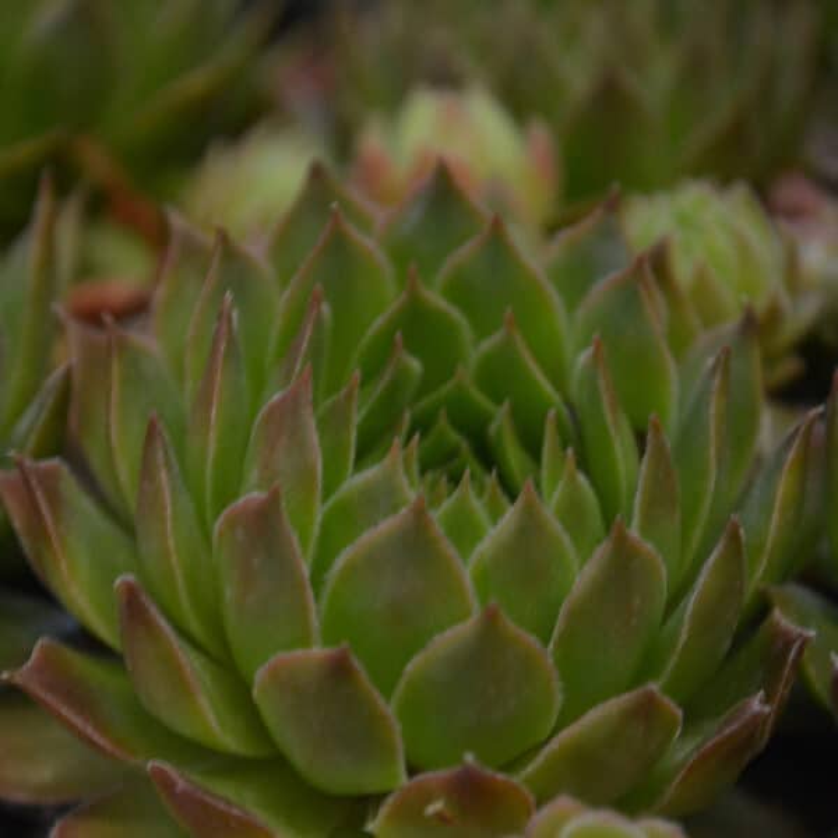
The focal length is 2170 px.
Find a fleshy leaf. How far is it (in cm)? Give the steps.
Pixel: (700, 456)
Edges: (683, 578), (717, 355)
Apparent size = √((717 - 683)² + (578 - 355)²) = 226 px
Actual size ≈ 2.2 cm
Distance from the camera = focal length · actual size / apparent size = 2170 · 2.2 / 226 = 21.1 cm
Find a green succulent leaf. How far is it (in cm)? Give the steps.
Pixel: (394, 592)
Edges: (359, 659), (433, 520)
Apparent size = √((433 - 359)² + (659 - 520)²) = 157 px
Actual size ≈ 1.5 cm
Distance from the camera = focal length · actual size / apparent size = 2170 · 1.5 / 157 = 20.7 cm
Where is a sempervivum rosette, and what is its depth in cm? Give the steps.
Pixel: (733, 263)
Edges: (655, 193), (807, 334)
Apparent size = √((807 - 655)² + (334 - 193)²) = 207 px
Actual size ≈ 2.5 cm
Distance from the camera = focal length · actual size / apparent size = 2170 · 2.5 / 207 = 26.2 cm
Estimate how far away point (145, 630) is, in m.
0.201
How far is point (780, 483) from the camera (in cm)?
21.1
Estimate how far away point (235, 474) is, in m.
0.219
